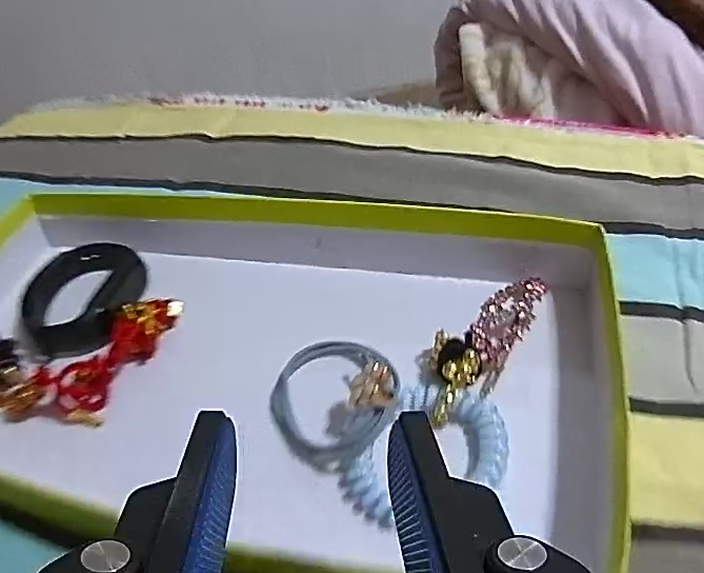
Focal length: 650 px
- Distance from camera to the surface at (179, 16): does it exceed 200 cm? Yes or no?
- No.
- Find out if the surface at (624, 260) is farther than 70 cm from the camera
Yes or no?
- No.
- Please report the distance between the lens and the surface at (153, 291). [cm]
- 28.3 cm.
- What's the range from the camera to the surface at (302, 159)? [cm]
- 35.6 cm.
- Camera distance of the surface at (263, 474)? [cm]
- 20.8 cm.
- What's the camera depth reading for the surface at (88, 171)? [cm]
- 37.5 cm.
